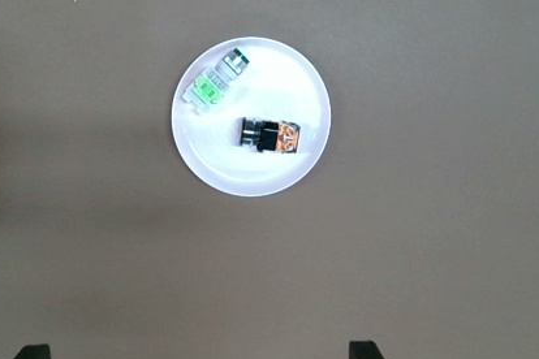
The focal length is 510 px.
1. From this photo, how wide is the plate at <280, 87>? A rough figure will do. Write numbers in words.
Eighteen centimetres
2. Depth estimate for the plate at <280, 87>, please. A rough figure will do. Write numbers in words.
Fifty-nine centimetres
